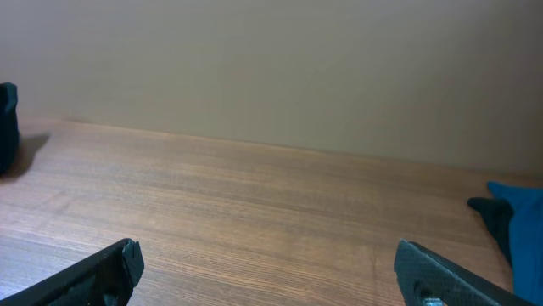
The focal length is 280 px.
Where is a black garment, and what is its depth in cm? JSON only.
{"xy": [495, 209], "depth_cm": 41.2}
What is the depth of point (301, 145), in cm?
62.4
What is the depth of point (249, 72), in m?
0.575
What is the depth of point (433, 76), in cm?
50.8
